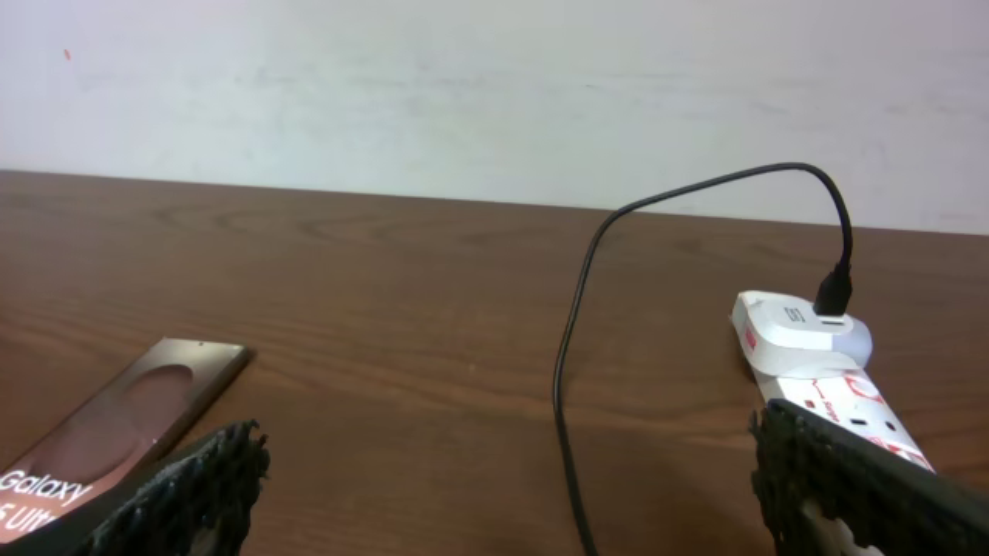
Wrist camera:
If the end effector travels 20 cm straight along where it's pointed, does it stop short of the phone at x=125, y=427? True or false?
False

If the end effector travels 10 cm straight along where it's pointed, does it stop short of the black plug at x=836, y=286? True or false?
True

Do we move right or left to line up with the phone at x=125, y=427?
From what I can see, left.

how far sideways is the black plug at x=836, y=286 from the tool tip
8.4 in right to line up with the black plug at x=836, y=286.

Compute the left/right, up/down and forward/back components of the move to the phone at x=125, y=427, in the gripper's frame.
Using the gripper's own axes, the move from the fingertips to the phone at x=125, y=427 is 8.9 in left, 5.6 in down and 6.6 in forward.

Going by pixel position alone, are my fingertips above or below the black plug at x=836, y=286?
In the picture, the fingertips are below the black plug at x=836, y=286.

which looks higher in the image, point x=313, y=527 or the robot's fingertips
In the image, the robot's fingertips appear higher than point x=313, y=527.

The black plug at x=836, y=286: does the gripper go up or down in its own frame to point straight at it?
In the end effector's frame, pointing straight at the black plug at x=836, y=286 requires the gripper to move down.

